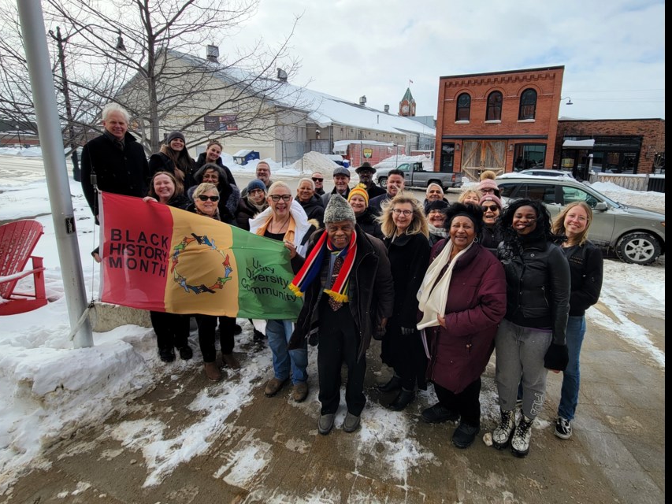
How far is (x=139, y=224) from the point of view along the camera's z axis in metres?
3.36

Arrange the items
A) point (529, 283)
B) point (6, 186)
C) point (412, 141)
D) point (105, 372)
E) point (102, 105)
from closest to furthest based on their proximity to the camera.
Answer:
point (529, 283), point (105, 372), point (102, 105), point (6, 186), point (412, 141)

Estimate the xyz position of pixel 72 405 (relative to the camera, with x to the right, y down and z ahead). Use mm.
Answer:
(-2252, 1311, 2946)

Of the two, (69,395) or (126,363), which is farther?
(126,363)

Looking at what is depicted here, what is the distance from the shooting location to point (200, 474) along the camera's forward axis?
2.45 m

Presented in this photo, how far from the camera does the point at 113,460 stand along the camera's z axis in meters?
2.54

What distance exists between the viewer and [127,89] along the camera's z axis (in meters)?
6.78

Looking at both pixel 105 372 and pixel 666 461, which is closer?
pixel 666 461

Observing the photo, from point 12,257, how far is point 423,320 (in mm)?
5087

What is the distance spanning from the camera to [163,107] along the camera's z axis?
7.02 metres

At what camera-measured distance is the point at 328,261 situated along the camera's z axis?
2.97 metres

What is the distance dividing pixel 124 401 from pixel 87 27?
5.74 m

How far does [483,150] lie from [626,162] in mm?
9051

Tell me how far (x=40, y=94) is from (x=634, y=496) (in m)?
5.54

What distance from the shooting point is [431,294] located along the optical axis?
9.18ft

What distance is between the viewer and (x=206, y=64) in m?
6.54

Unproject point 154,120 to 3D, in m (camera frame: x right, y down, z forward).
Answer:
(-3.31, -2.41, 6.32)

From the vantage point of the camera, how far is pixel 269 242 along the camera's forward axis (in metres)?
3.53

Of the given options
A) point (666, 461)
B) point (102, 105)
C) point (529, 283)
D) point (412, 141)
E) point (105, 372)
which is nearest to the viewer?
point (666, 461)

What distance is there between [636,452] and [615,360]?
182cm

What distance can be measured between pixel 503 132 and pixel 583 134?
5176mm

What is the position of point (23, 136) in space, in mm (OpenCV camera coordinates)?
(-6152, -2270, 6750)

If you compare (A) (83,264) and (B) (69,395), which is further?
(A) (83,264)
